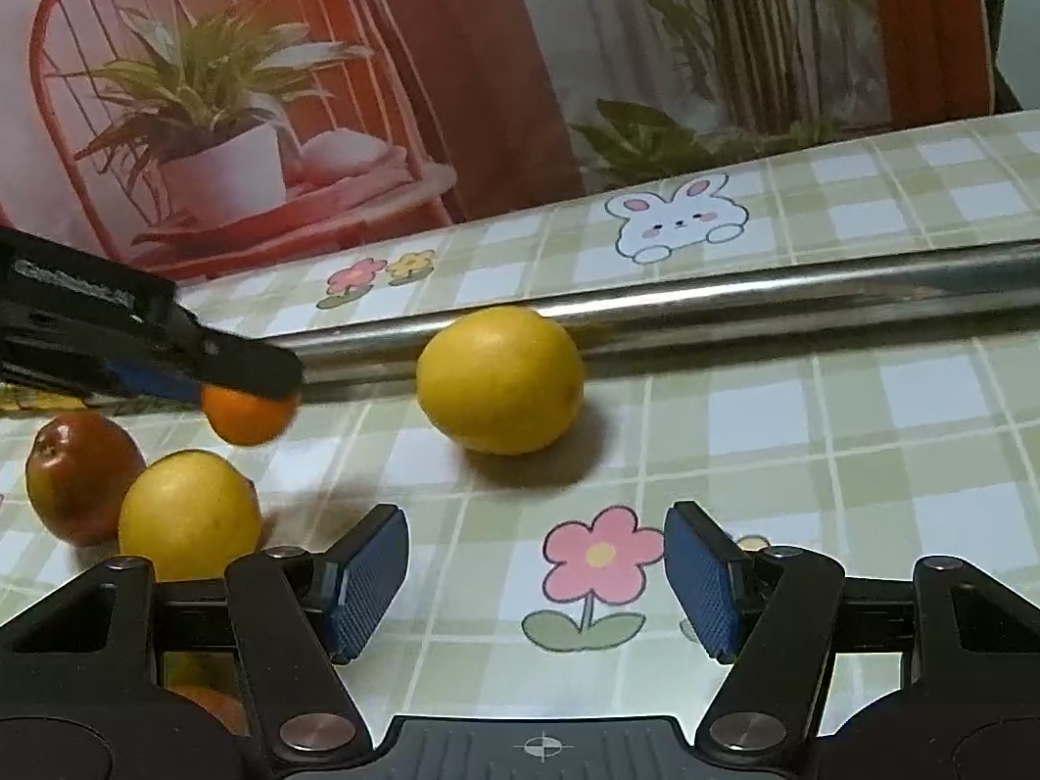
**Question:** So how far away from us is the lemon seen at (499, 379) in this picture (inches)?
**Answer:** 9.8 inches

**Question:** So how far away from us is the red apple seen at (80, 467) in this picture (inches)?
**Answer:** 11.5 inches

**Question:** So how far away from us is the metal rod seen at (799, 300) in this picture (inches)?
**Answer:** 10.3 inches

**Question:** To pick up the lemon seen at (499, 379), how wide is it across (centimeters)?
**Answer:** 6.1 centimeters

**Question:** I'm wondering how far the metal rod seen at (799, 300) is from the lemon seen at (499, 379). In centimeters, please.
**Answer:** 11.5 centimeters

